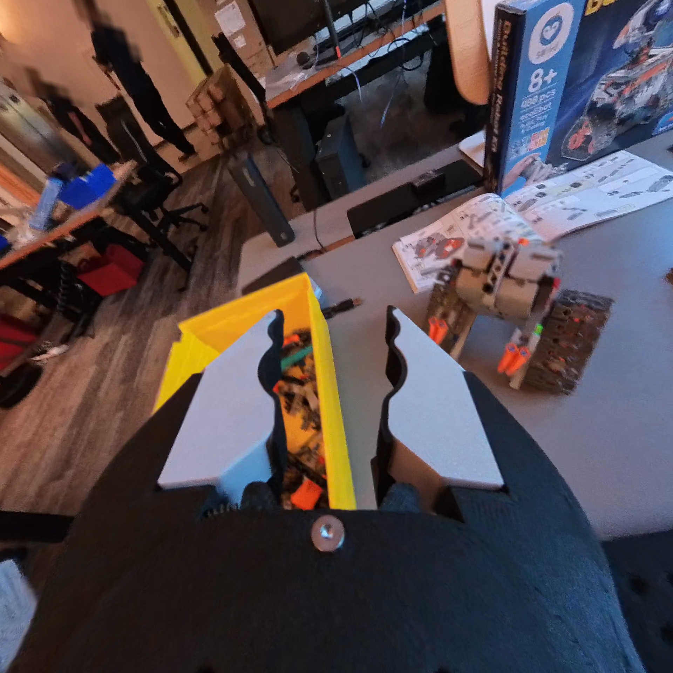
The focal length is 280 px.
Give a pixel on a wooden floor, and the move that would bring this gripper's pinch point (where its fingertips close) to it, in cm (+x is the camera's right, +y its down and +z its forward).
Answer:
(91, 419), offset (-148.5, 51.5, 155.8)

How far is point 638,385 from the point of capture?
10.46 inches

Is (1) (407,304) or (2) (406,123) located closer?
(1) (407,304)

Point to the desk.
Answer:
[600,419]

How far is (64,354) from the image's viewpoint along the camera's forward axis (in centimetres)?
231.4

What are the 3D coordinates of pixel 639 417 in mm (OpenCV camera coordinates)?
(271, 73, 253)

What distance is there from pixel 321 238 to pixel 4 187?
131.39 inches

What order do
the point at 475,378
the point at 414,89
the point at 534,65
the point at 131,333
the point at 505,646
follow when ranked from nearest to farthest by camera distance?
1. the point at 505,646
2. the point at 475,378
3. the point at 534,65
4. the point at 131,333
5. the point at 414,89

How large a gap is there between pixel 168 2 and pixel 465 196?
588.9 cm

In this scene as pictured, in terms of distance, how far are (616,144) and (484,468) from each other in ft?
2.02

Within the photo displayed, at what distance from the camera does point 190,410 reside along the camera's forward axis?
79 millimetres

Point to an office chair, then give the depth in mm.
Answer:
[156,196], 2441 mm

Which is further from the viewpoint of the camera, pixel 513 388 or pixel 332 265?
pixel 332 265

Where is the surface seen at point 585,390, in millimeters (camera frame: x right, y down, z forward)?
(246, 53, 279)

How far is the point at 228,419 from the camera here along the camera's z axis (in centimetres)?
7.7

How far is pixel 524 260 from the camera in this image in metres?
0.21

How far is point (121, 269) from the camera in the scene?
243.2 centimetres

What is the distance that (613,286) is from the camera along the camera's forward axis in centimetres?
32.4

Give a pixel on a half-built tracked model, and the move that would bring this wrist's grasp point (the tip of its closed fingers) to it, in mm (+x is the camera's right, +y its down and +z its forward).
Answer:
[510,313], offset (146, -5, 83)

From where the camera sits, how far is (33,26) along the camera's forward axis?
4146 millimetres

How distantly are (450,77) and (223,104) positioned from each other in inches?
110.60
